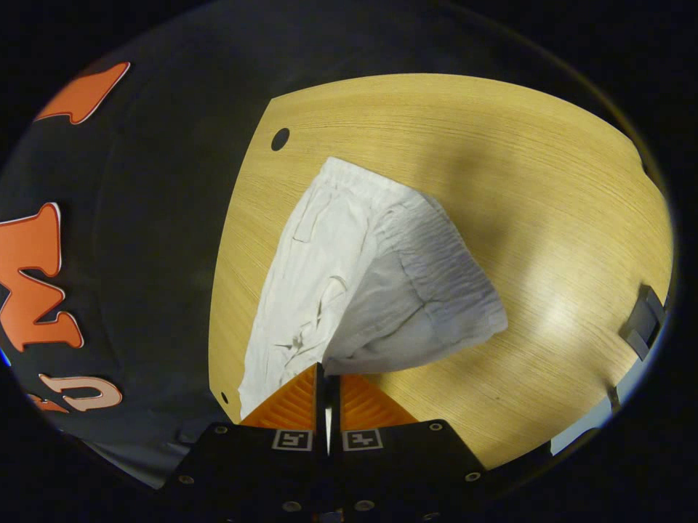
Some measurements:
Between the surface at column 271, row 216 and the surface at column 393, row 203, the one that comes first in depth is the surface at column 393, row 203.
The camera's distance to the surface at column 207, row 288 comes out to 54 cm.
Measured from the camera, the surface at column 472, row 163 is 18 cm away.
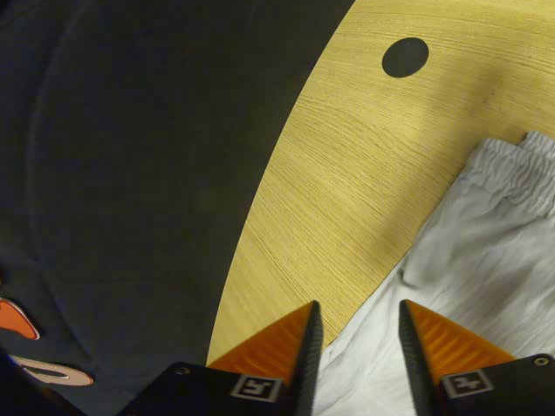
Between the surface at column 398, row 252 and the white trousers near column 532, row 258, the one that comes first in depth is the white trousers near column 532, row 258.
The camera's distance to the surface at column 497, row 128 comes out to 15 cm.
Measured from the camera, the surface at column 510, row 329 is 12 cm away.
